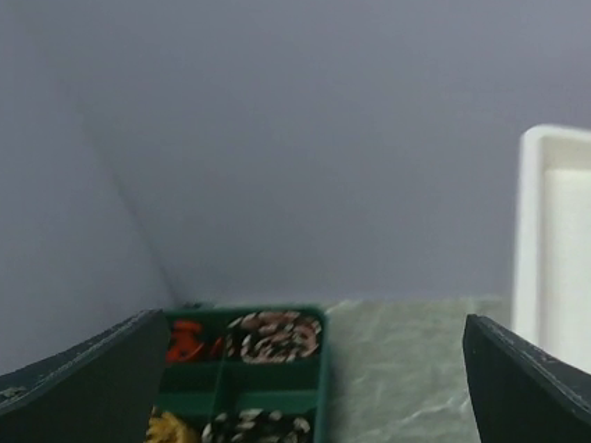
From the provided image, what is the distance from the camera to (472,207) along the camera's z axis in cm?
59.0

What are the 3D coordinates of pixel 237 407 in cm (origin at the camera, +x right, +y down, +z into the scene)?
(-6.7, 21.6, 62.3)

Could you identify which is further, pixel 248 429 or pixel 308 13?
pixel 248 429

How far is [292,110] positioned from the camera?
541 mm

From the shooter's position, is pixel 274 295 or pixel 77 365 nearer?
pixel 77 365

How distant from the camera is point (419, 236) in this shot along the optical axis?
0.63 m

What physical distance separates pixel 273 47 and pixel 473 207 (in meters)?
0.27

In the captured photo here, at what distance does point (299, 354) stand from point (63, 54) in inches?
15.31

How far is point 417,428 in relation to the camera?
1.846 feet

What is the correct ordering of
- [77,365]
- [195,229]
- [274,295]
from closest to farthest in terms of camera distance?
[77,365]
[195,229]
[274,295]

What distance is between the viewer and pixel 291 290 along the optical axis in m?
0.73

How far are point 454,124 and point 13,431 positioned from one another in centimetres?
50.2

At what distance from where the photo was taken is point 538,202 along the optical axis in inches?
15.71

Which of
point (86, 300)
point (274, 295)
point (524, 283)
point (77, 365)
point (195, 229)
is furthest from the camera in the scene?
point (274, 295)

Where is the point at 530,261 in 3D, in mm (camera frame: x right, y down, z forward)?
(156, 27, 349)

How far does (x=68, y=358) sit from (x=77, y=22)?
1.572 ft

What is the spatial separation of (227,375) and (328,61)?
1.144 ft

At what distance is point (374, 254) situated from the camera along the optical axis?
25.99 inches

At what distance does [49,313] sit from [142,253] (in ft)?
0.60

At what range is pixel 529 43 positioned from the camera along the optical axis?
462mm

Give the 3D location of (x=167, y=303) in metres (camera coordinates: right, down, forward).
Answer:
(-0.172, 0.112, 0.745)

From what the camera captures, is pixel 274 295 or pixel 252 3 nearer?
pixel 252 3

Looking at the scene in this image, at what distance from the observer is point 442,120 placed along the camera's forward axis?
52.3 centimetres
